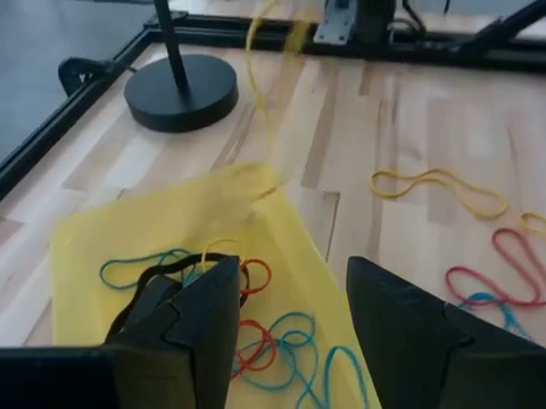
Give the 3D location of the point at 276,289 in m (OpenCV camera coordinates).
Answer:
(0.003, 0.073, 0.315)

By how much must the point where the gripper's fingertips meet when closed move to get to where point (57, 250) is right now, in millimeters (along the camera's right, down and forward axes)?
(-171, 15, 165)

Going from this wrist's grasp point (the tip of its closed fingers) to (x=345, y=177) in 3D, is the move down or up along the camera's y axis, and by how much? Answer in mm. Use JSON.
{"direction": "up", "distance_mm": 49}

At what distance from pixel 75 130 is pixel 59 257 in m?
0.264

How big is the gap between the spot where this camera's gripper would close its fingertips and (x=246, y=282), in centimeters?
21.3

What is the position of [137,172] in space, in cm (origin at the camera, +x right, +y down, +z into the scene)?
(-15.7, -3.7, 42.1)

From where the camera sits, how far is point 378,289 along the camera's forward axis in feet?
0.273

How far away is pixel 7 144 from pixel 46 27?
138.4cm

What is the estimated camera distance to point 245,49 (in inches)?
23.49

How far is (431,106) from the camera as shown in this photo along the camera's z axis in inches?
18.98

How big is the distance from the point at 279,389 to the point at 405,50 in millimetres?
492

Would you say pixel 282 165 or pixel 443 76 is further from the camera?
pixel 443 76

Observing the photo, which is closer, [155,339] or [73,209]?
[155,339]

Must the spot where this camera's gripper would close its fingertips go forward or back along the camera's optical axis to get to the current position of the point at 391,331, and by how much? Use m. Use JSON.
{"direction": "back", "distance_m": 0.033}

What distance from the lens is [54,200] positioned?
395 mm

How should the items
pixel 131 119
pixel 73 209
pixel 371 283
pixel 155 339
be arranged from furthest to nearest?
pixel 131 119
pixel 73 209
pixel 371 283
pixel 155 339

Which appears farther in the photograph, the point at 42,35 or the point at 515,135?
the point at 42,35

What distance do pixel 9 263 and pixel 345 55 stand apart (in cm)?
51.2

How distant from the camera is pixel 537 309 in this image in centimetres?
30.0

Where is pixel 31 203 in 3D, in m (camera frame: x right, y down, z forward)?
(-0.265, -0.001, 0.393)

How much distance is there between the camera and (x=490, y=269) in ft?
1.065

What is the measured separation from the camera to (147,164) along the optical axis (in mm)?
429

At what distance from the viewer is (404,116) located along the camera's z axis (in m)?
0.470

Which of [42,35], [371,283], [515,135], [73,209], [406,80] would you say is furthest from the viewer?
[42,35]

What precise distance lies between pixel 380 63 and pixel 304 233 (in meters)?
0.387

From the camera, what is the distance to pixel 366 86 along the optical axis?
1.696ft

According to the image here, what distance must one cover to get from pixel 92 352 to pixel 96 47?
2.890 metres
